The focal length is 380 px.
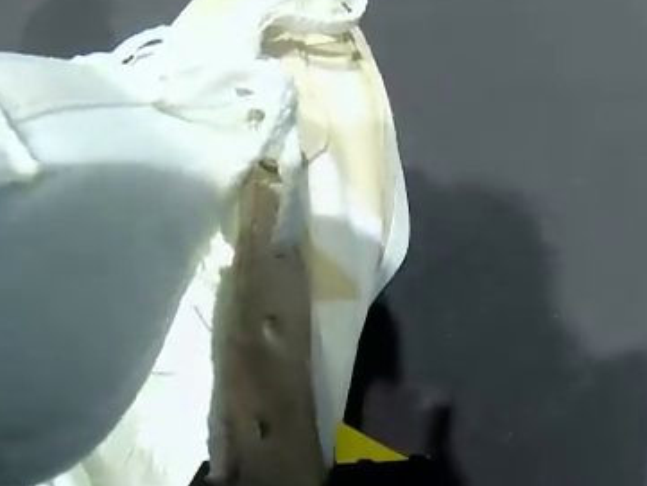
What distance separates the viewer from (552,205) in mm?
216

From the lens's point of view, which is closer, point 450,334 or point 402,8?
point 450,334

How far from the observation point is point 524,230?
216 millimetres

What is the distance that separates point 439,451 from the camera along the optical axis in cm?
19.9

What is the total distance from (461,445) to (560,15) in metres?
0.349

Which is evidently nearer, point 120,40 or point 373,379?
point 373,379

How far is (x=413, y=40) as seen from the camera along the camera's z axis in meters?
0.244

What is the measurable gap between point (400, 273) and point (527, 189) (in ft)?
0.336

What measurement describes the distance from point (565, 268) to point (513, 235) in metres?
0.043

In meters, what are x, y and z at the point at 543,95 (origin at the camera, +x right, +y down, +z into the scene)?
(0.159, -0.111, 0.228)

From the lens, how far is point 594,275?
0.206 meters

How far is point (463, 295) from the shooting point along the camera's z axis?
0.702 feet

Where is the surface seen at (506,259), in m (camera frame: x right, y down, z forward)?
(0.112, 0.008, 0.214)

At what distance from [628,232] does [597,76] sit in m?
0.129

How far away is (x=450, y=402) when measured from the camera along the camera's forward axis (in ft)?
0.669

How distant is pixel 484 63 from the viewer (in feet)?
0.776

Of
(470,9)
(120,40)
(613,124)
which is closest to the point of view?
(613,124)

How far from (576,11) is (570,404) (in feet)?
1.068

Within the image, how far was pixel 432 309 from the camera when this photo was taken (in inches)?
8.44

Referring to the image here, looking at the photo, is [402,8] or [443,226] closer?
[443,226]

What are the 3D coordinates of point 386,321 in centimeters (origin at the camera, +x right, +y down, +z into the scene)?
(3.7, 4.5, 21.6)

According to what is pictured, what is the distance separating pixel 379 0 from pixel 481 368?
0.274m

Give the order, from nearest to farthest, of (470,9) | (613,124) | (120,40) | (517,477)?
1. (517,477)
2. (613,124)
3. (470,9)
4. (120,40)
